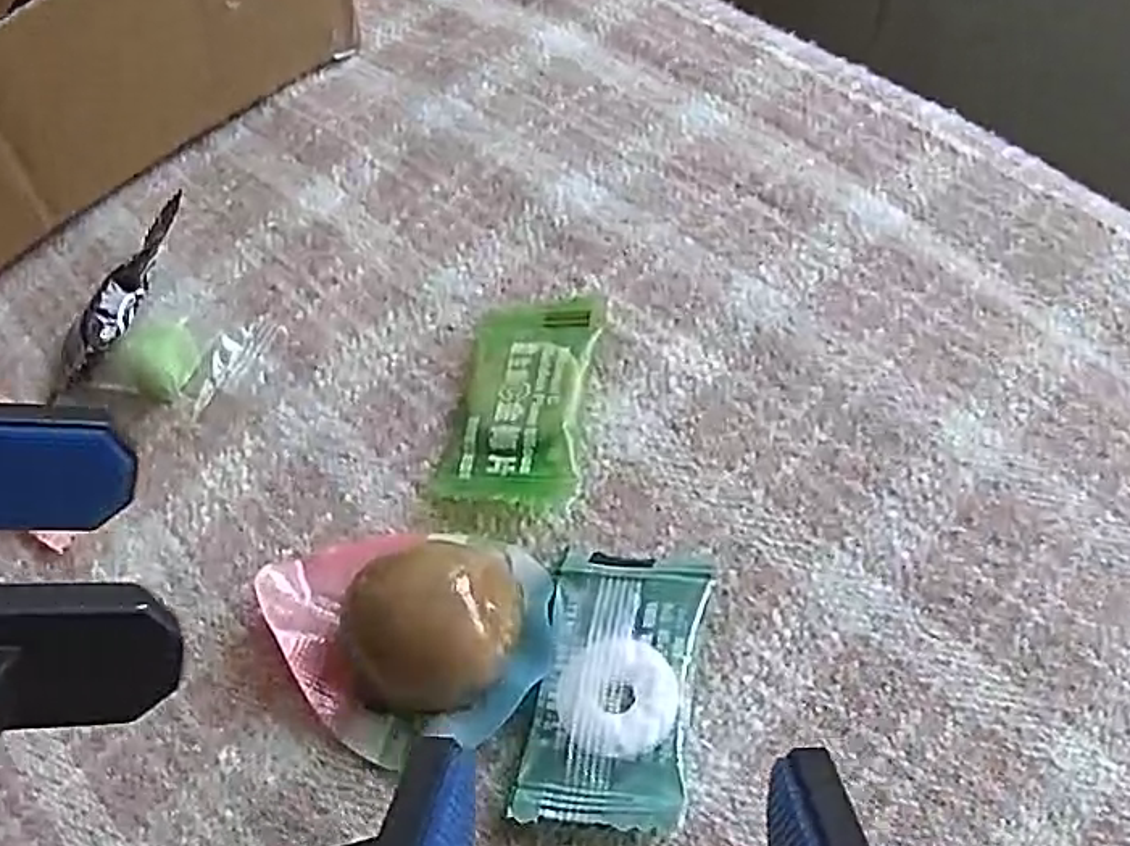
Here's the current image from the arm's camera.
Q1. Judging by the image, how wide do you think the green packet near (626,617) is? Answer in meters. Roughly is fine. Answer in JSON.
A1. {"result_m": 0.02}

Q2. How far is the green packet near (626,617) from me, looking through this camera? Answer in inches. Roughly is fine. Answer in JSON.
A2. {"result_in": 6}

